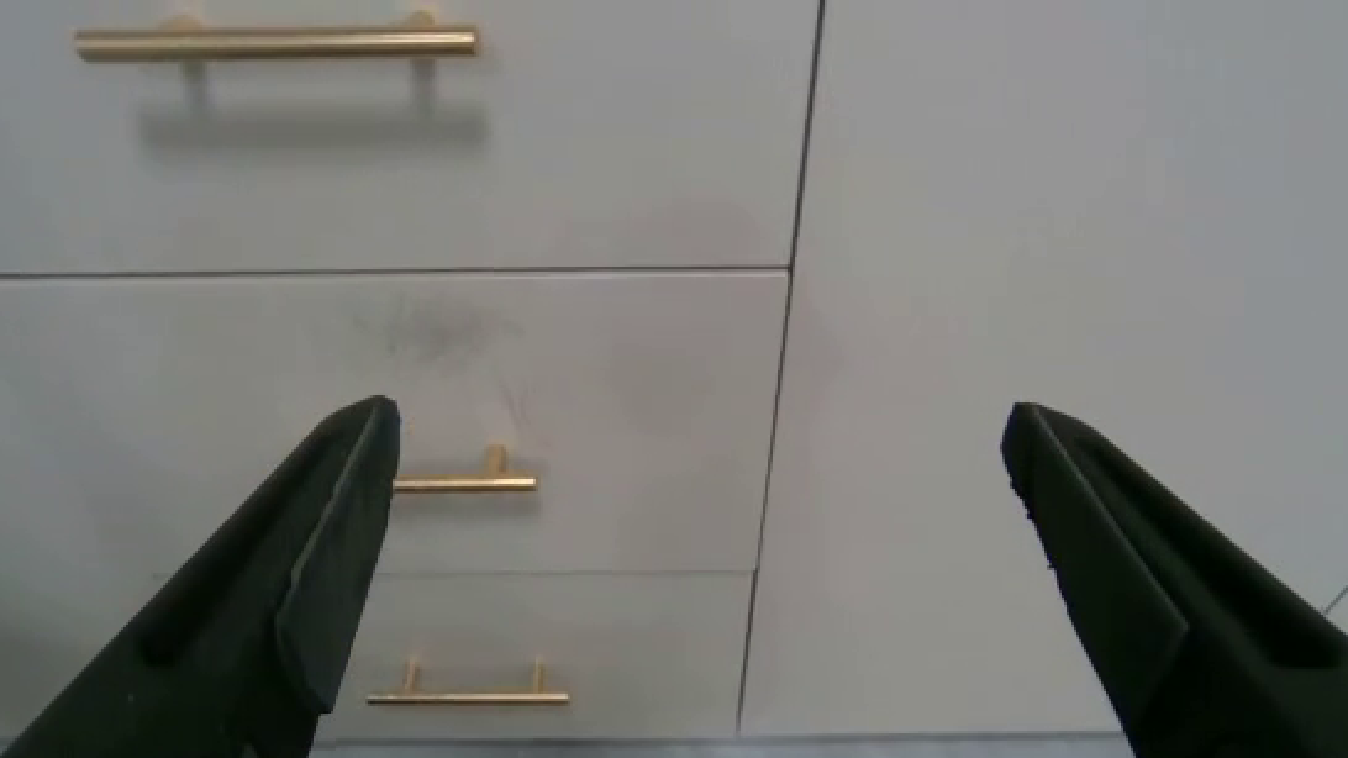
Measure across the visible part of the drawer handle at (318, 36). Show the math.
Actual size ~ 14.2 cm
Opposite edges: (75, 39), (477, 35)
Size in pixels = sqrt((477 - 75)**2 + (39 - 35)**2) = 402 px
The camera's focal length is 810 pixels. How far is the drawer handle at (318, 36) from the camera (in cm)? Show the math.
Depth = focal length * actual size / size in pixels = 810 * 14.2 / 402 = 28.6 cm
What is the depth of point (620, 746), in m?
0.757
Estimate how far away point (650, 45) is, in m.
0.310
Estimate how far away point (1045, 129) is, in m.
0.339
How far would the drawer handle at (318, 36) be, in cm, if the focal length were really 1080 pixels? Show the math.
Depth = focal length * actual size / size in pixels = 1080 * 14.2 / 402 = 38.1 cm
